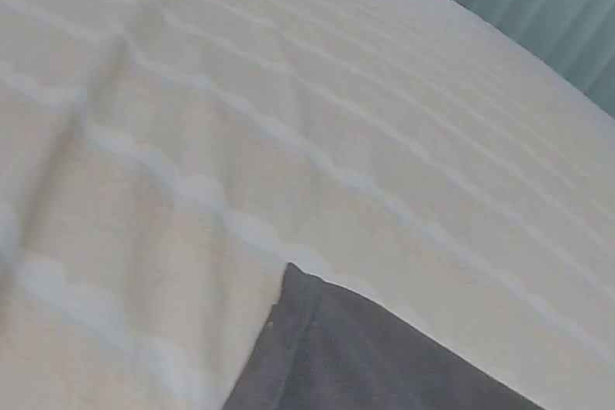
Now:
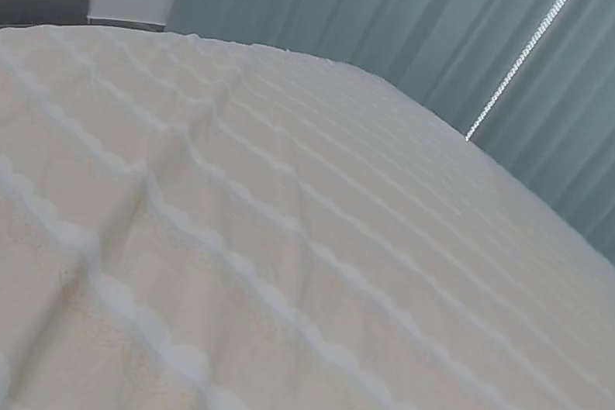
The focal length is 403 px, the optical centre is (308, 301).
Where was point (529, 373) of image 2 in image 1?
[543, 200]
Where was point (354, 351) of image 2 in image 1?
[368, 173]
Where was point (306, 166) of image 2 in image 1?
[286, 19]
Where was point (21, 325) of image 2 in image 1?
[22, 180]
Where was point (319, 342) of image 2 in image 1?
[332, 166]
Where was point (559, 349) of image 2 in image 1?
[569, 183]
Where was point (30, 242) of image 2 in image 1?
[17, 110]
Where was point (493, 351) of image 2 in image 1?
[505, 178]
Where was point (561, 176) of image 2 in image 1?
[551, 31]
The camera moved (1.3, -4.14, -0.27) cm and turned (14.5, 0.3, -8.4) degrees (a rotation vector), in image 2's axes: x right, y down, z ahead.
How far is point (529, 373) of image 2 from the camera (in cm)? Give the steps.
In image 1: (543, 200)
Lens distortion: too large to triangulate
Depth ≈ 34.0 cm
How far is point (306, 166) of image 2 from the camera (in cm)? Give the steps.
In image 1: (286, 19)
Lens distortion: too large to triangulate
Depth ≈ 41.1 cm
